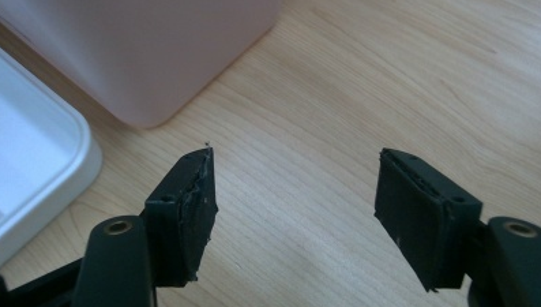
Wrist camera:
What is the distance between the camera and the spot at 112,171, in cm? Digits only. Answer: 17.6
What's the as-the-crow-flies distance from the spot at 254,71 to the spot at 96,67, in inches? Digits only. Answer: 4.1
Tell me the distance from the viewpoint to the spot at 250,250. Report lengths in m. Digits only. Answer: 0.162
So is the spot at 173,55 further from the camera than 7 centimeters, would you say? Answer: Yes.
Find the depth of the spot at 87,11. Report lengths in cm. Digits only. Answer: 10.9
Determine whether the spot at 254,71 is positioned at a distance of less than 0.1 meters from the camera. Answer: No.
